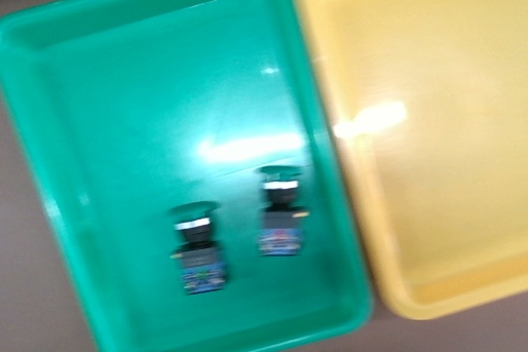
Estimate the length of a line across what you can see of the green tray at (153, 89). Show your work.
True size ≈ 25.0 cm
Edge pixels: (45, 209), (326, 133)
Size in pixels = √((326 - 45)² + (209 - 133)²) = 291 px
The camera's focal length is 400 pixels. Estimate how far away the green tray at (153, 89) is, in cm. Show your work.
Distance = focal length × true size / size in pixels = 400 × 25.0 / 291 = 34.4 cm
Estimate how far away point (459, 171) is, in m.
0.372
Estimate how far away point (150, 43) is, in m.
0.345
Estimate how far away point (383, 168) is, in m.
0.369
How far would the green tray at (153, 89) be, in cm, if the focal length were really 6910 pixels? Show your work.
Distance = focal length × true size / size in pixels = 6910 × 25.0 / 291 = 593.6 cm
